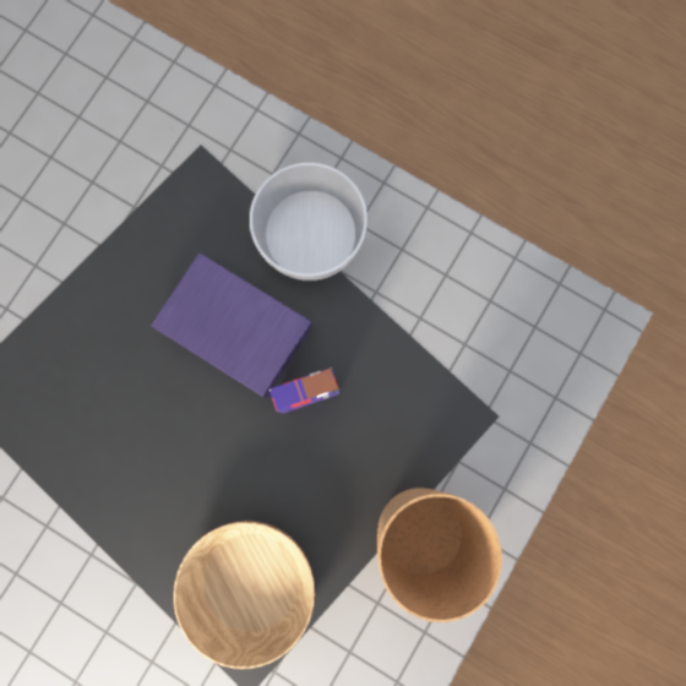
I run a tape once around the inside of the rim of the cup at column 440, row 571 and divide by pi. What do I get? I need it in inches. 3.5
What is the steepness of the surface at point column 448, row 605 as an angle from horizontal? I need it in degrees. 87
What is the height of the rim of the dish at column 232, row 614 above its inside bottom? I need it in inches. 1.7
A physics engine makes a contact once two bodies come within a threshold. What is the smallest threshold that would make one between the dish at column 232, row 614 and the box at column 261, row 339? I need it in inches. 4.2
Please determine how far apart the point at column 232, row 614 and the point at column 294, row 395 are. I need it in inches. 8.4
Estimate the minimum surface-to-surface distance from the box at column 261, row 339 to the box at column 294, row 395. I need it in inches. 0.2
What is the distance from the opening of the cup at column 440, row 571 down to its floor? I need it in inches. 4.5
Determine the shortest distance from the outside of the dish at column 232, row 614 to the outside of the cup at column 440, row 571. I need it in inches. 2.3
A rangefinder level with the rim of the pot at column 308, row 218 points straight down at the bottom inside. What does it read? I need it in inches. 1.8
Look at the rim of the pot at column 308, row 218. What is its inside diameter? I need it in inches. 3.9
